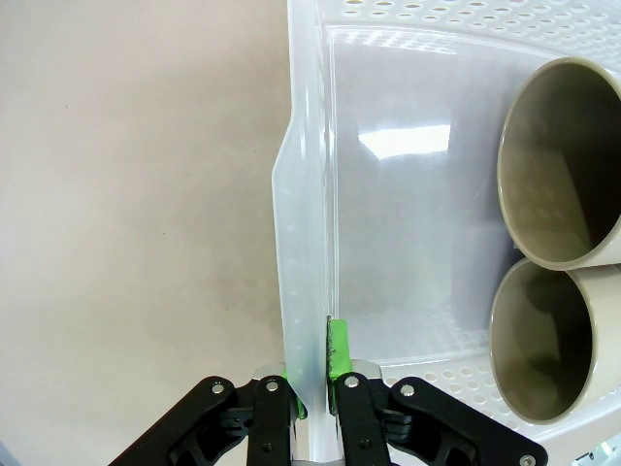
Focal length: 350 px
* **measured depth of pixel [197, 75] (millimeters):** 143
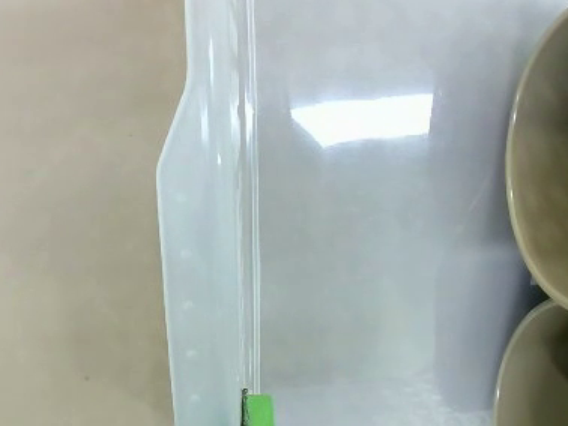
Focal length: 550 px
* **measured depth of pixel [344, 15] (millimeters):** 150
